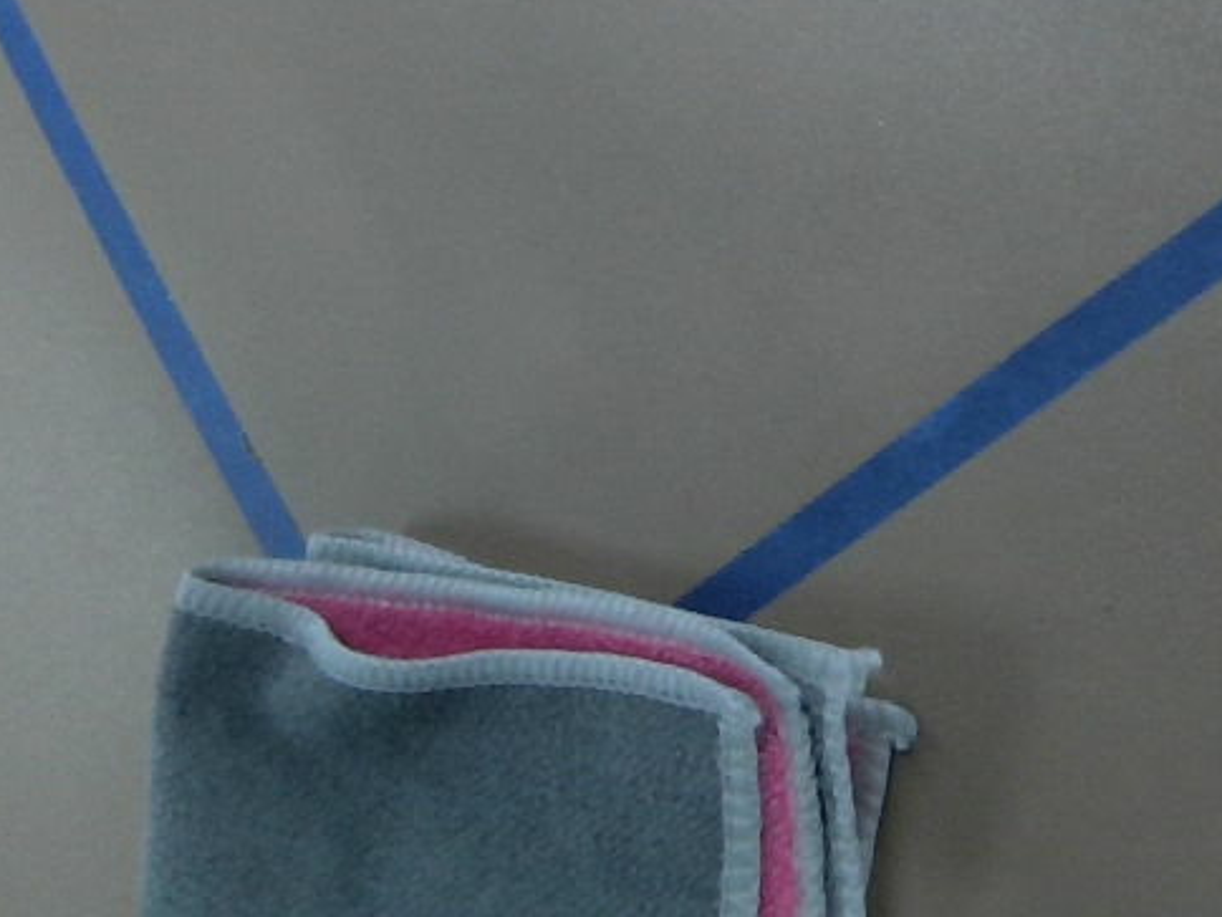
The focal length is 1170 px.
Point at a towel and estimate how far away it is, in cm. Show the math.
Location: (407, 728)
Endpoints: (157, 723), (912, 723)
Span in pixels = 912 − 157 = 755 px
Actual span ≈ 13.2 cm
Distance = focal length × actual span ÷ span in pixels = 1170 × 13.2 ÷ 755 = 20.5 cm
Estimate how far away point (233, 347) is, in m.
0.252
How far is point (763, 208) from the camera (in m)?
0.212
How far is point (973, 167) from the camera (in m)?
0.200
